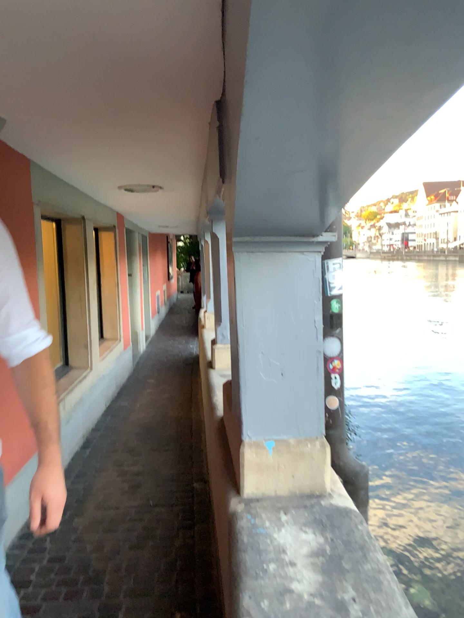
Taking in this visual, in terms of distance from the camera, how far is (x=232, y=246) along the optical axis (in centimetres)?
168

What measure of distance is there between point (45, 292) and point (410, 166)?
4003 mm

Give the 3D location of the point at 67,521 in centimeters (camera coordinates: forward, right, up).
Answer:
(289, -92, -124)

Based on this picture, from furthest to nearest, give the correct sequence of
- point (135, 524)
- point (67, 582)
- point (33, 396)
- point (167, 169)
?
1. point (167, 169)
2. point (135, 524)
3. point (67, 582)
4. point (33, 396)

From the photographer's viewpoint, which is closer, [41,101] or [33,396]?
[33,396]

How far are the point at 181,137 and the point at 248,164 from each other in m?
1.85

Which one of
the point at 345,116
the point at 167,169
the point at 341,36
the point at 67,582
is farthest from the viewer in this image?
the point at 167,169

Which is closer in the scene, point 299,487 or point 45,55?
point 45,55

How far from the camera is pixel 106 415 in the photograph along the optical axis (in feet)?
15.5

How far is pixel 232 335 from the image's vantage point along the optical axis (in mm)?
1735

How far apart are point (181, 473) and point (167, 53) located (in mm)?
2789

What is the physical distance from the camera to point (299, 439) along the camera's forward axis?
1.76 meters

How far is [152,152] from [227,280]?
165 cm

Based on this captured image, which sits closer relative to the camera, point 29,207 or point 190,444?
point 29,207

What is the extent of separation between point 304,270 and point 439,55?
1.14 metres

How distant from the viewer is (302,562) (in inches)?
52.8

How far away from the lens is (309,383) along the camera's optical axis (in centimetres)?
176

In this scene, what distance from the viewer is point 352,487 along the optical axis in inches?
77.6

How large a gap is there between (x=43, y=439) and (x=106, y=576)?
1476 millimetres

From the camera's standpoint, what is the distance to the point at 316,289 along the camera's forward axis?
1.73 meters

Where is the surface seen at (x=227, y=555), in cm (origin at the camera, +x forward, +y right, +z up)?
(144, -1, -71)

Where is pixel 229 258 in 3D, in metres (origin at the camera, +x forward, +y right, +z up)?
(1.70, 0.00, 0.15)

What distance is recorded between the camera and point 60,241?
15.0ft
